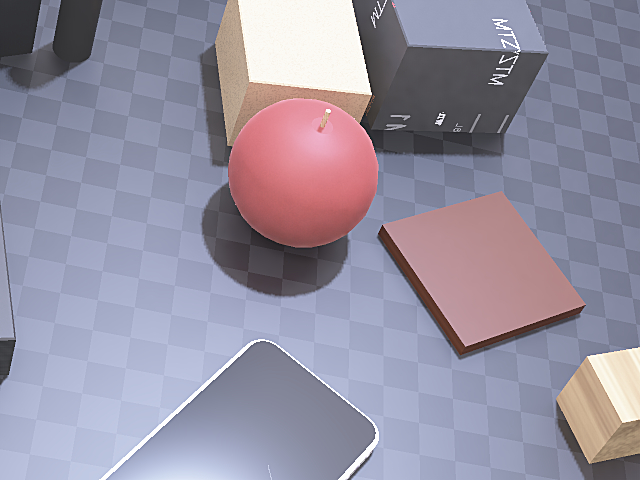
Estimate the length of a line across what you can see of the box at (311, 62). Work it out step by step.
True size ≈ 7.9 cm
Opposite edges: (219, 74), (363, 56)
Size in pixels = √((363 − 219)² + (74 − 56)²) = 145 px
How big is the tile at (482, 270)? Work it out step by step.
True size ≈ 8.0 cm
Opposite edges: (440, 208), (524, 332)
Size in pixels = √((524 − 440)² + (332 − 208)²) = 150 px
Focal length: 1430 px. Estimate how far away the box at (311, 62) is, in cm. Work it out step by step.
Distance from the camera = focal length × true size / size in pixels = 1430 × 7.9 / 145 = 77.9 cm
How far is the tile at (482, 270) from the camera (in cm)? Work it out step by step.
Distance from the camera = focal length × true size / size in pixels = 1430 × 8.0 / 150 = 76.3 cm
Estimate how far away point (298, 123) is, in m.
0.667
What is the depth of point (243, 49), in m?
0.719
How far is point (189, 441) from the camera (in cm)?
60.9
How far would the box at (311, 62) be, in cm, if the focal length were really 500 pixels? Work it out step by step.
Distance from the camera = focal length × true size / size in pixels = 500 × 7.9 / 145 = 27.2 cm
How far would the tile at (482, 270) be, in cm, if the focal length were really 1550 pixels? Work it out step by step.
Distance from the camera = focal length × true size / size in pixels = 1550 × 8.0 / 150 = 82.7 cm
